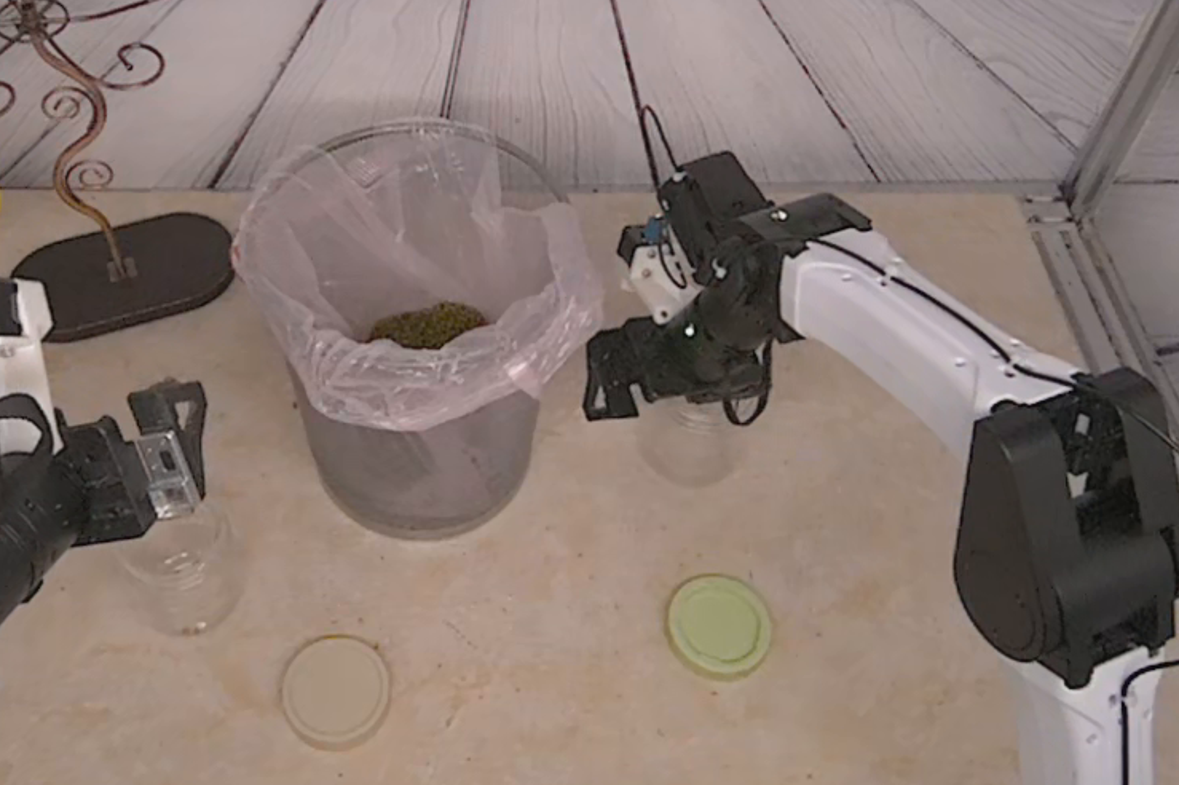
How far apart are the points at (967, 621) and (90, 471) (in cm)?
44.8
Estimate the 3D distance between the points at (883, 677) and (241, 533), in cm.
51.1
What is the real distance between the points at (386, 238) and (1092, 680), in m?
0.570
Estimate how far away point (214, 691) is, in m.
0.902
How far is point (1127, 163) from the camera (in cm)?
121.2
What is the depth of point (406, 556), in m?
0.974
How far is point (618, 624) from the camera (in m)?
0.937
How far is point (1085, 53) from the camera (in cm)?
115.4
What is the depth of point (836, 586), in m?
0.949
